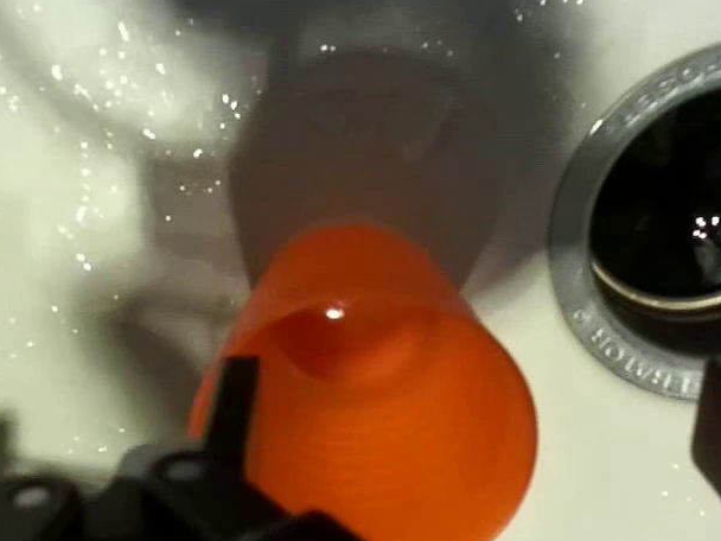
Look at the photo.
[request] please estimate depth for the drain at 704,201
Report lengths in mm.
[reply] 274 millimetres.
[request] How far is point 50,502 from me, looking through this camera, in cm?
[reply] 10.6 centimetres.
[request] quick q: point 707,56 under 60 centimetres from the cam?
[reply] Yes.
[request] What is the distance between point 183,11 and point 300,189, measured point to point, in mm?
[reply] 58 millimetres.
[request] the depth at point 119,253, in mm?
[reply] 257 millimetres.
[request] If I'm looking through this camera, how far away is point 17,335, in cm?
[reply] 26.4 centimetres.
